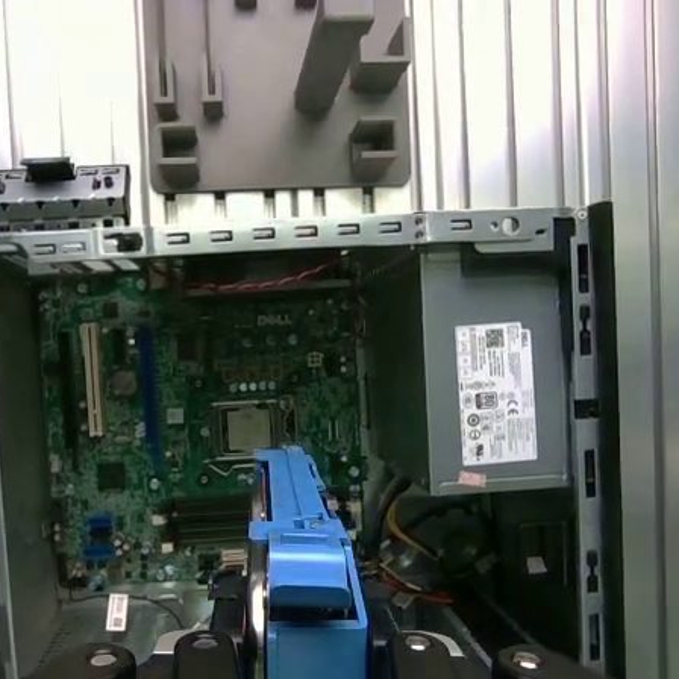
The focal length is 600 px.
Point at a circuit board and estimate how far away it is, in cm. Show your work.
Location: (170, 382)
Edges: (48, 434), (360, 417)
Apparent size = sqrt((360 - 48)^2 + (434 - 417)^2) = 312 px
Physical size: about 24.3 cm
Depth = focal length * physical size / apparent size = 600 * 24.3 / 312 = 46.7 cm
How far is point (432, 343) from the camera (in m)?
0.329
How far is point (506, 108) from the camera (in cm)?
48.5
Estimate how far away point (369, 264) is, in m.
0.396
